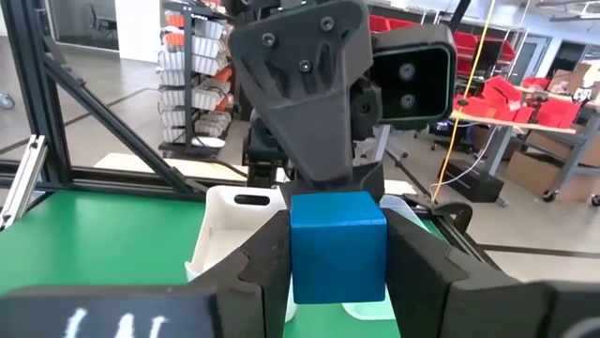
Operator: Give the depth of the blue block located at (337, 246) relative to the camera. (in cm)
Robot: Around 8.9 centimeters
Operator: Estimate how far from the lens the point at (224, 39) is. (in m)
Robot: Around 2.468 meters
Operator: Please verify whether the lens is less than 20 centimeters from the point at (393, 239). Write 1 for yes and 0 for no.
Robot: 1
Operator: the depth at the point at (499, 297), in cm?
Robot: Around 4.7 centimeters
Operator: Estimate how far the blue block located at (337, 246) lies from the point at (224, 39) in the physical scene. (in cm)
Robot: Around 269.7 centimeters
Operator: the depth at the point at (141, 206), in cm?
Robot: Around 52.3 centimeters
